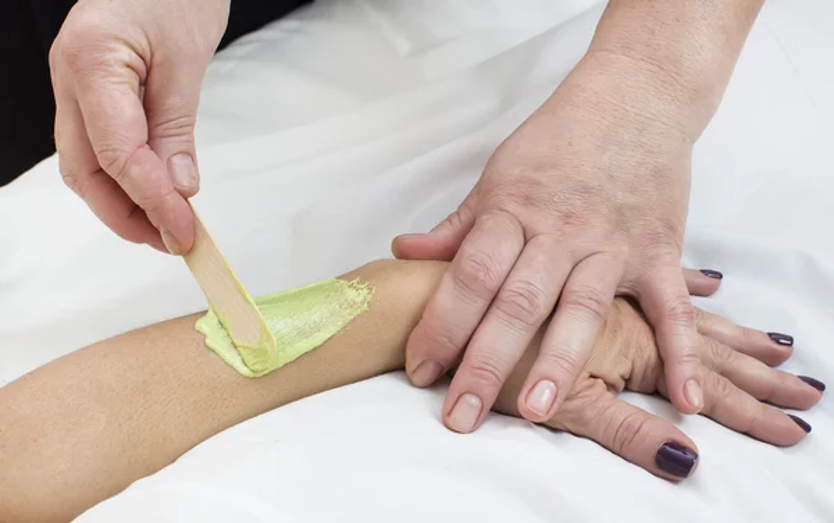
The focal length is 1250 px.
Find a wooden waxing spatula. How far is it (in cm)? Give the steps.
Position in the image: (225, 292)
Opposite edges: (195, 213), (256, 370)
Span in pixels = √((256 - 195)² + (370 - 213)²) = 168 px
Actual span ≈ 7.5 cm
Distance = focal length · actual span / span in pixels = 1250 · 7.5 / 168 = 55.8 cm
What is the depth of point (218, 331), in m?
0.581
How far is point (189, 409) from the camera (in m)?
0.565
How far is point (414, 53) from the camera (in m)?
0.820
